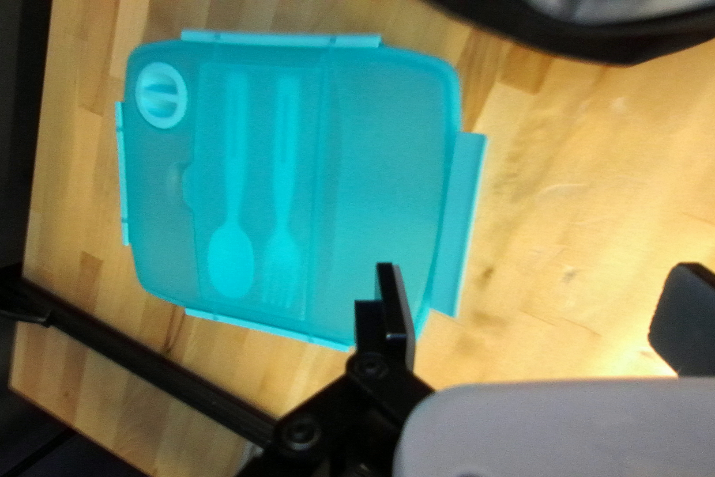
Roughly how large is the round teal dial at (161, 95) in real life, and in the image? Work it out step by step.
Physical span ≈ 3.9 cm
Edge pixels: (161, 62), (161, 128)
Apparent span = 128 - 62 = 66 px
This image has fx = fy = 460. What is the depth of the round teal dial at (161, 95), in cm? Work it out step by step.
Depth = focal length · physical span / apparent span = 460 · 3.9 / 66 = 27.2 cm
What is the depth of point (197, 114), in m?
0.286
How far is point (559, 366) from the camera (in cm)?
34.4
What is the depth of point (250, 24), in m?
0.353
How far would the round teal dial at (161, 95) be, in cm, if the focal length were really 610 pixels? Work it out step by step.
Depth = focal length · physical span / apparent span = 610 · 3.9 / 66 = 36.0 cm
